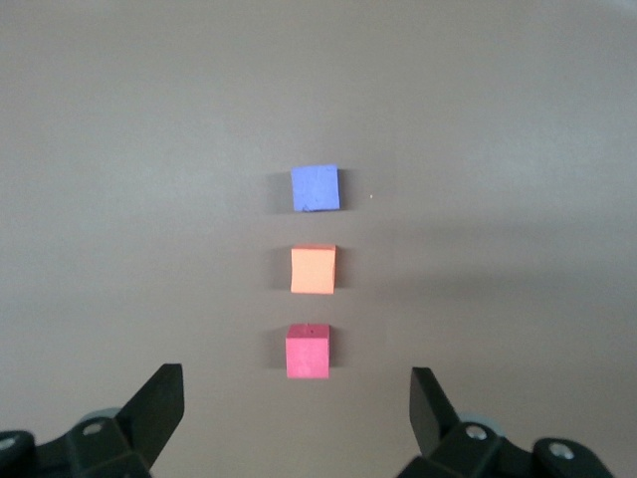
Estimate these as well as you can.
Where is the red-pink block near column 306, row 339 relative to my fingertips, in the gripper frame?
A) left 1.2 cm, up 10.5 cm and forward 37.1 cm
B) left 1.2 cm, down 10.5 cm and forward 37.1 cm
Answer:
B) left 1.2 cm, down 10.5 cm and forward 37.1 cm
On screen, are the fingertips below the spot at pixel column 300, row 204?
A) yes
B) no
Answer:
A) yes
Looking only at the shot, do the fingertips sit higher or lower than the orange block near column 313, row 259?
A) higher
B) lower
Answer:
B) lower
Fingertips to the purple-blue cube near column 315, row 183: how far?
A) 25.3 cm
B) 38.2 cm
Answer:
B) 38.2 cm
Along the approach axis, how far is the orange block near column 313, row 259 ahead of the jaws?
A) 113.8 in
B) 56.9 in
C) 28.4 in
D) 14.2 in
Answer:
D) 14.2 in
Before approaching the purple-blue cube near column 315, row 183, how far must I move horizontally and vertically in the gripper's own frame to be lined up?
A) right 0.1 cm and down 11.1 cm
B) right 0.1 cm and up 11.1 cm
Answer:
B) right 0.1 cm and up 11.1 cm
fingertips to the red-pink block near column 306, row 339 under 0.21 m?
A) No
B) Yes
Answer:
A) No
